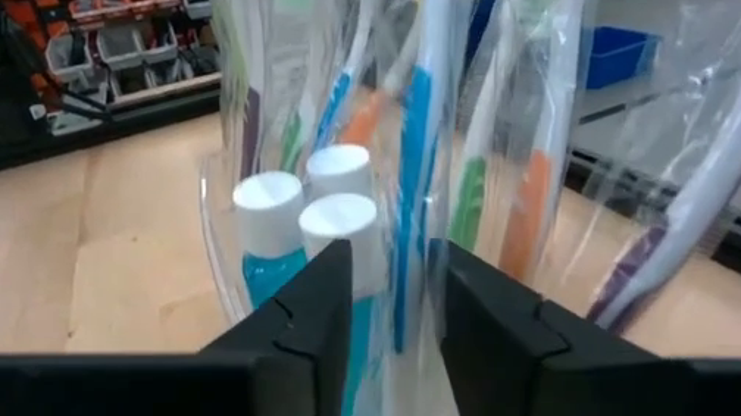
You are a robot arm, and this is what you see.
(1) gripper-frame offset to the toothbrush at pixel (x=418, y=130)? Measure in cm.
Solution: right 0.5; up 3.0; forward 0.1
